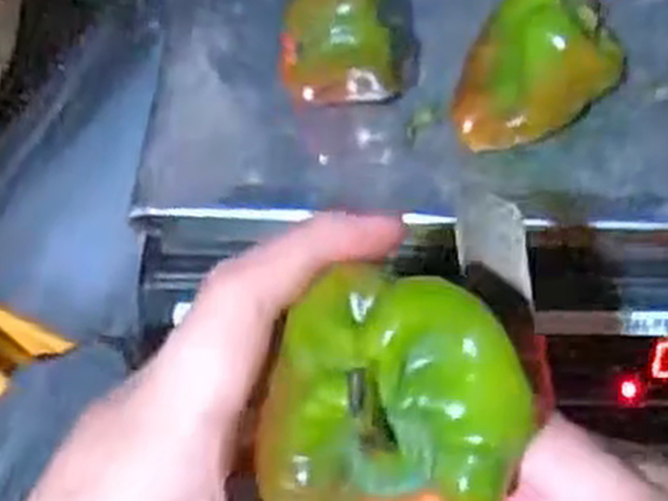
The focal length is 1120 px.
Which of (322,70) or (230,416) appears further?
(322,70)

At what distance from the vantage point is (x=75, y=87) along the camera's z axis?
58.7cm

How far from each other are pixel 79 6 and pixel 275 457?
1.287ft

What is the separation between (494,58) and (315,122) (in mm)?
77

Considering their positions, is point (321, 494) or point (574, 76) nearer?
point (321, 494)

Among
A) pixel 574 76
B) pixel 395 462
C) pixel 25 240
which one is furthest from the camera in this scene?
pixel 25 240

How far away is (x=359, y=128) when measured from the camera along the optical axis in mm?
457

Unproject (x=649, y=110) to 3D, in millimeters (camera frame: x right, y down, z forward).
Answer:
(127, -57, 444)

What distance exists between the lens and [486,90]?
0.430 meters

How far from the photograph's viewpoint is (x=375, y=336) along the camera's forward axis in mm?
232

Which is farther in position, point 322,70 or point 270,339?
point 322,70

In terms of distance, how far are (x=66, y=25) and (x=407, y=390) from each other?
401 millimetres

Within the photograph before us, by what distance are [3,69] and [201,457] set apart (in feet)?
1.217

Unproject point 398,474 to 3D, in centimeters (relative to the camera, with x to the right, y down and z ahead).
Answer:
(1.4, 4.8, 23.7)

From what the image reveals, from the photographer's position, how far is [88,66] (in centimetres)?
59.0

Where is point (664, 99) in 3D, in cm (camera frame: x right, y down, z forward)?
(13.3, -6.1, 44.4)

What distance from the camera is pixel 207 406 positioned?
24.3 centimetres

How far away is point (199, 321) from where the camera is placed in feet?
0.811

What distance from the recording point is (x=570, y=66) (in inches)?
16.41

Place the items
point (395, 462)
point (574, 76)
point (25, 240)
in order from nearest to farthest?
point (395, 462) → point (574, 76) → point (25, 240)

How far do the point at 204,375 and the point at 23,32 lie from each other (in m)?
0.369

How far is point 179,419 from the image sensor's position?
242 mm

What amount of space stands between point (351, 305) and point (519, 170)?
0.215m
